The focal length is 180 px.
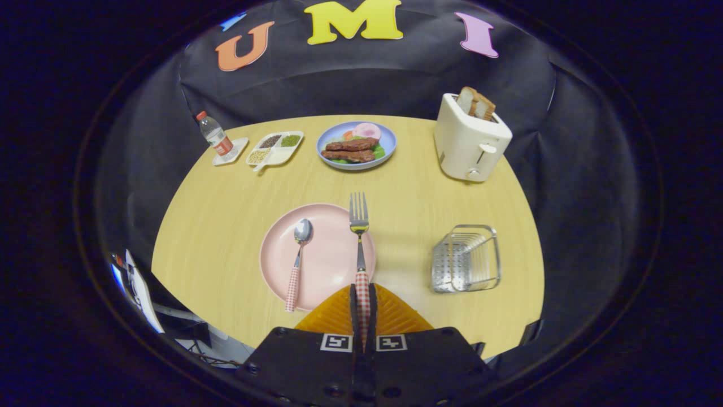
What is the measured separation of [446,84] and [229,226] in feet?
2.776

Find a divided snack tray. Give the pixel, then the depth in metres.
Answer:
[275,148], 0.446 metres

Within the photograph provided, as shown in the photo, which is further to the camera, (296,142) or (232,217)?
(296,142)

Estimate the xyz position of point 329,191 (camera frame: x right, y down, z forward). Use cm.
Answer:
(-7.9, -3.6, 38.0)

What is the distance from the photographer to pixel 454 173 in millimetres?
375

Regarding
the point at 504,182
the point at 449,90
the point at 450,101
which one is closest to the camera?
the point at 450,101

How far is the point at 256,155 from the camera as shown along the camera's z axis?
1.433 feet

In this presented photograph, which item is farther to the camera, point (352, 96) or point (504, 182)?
point (352, 96)

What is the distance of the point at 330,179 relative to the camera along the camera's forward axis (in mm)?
399

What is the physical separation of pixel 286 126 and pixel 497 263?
2.358 ft

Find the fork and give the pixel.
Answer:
[359,226]

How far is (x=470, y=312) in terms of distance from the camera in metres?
0.215

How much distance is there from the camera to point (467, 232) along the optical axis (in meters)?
0.313

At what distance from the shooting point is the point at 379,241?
12.20 inches

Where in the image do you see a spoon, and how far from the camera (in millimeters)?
[299, 249], 297 millimeters

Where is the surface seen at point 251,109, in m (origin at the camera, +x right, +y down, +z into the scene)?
(-0.528, -0.508, 0.581)

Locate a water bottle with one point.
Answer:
[214, 135]

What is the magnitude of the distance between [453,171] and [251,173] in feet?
1.701

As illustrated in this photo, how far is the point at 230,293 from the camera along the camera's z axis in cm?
23.5

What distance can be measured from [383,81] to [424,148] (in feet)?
1.153

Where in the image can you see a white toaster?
(470,141)

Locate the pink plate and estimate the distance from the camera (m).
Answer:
(333, 265), 0.280 m

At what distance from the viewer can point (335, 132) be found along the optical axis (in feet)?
1.550
